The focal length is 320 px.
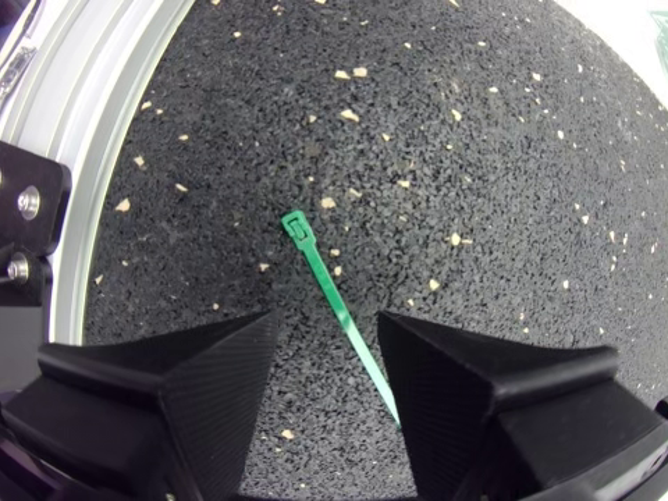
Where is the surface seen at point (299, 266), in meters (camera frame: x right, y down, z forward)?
(-0.014, 0.006, 0.126)

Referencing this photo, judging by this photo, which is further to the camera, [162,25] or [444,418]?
[162,25]

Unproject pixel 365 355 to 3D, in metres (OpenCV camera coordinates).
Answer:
(0.013, 0.045, 0.129)

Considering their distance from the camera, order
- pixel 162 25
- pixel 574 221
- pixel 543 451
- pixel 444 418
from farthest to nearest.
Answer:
pixel 574 221, pixel 162 25, pixel 444 418, pixel 543 451

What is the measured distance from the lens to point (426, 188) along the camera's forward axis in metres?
0.13

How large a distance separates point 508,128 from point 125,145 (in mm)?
184

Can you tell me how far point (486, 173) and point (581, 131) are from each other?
85 mm

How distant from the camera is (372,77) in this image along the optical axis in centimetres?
12.6

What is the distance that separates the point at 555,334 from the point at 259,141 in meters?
0.18

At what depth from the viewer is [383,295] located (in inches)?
5.09

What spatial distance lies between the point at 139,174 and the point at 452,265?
0.14 meters

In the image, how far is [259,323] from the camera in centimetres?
10.6

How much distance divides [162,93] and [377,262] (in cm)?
12.5

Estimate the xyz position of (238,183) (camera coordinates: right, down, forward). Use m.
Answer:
(-0.039, -0.027, 0.123)

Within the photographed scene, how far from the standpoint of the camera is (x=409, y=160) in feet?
0.42

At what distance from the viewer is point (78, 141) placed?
0.310ft

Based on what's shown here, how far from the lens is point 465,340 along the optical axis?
0.08 metres

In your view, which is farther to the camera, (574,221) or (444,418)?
(574,221)

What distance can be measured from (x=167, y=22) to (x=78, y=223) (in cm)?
10.4

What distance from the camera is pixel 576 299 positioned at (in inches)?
5.47

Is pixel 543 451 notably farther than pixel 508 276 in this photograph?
No

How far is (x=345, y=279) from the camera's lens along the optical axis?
0.13m

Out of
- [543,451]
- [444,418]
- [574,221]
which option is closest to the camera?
[543,451]
